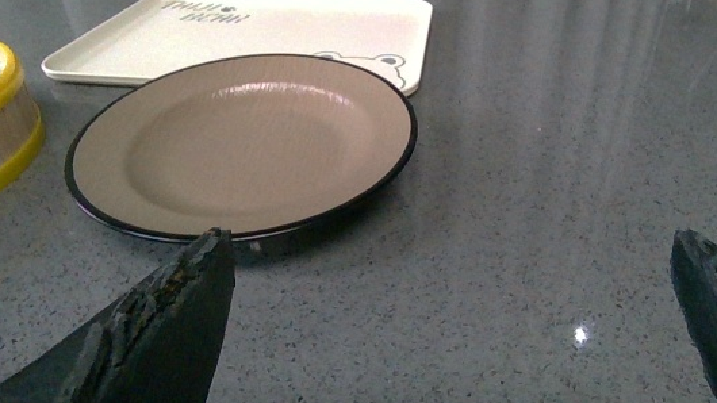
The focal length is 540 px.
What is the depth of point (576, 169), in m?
0.402
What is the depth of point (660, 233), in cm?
34.3
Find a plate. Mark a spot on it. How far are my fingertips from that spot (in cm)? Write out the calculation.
Where the fingertips would meet: pixel (440, 245), depth ~ 10.0 cm
Plate: pixel (255, 145), depth ~ 39.8 cm
Forward = object depth - fingertip depth = 39.8 - 10.0 = 29.8 cm
Right of the fingertips ~ -11.4 cm
Down from the fingertips ~ -0.7 cm
Straight-line distance = sqrt(forward**2 + right**2 + down**2) = sqrt(29.8**2 + (-11.4)**2 + (-0.7)**2) = 31.9 cm
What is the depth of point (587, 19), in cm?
68.2
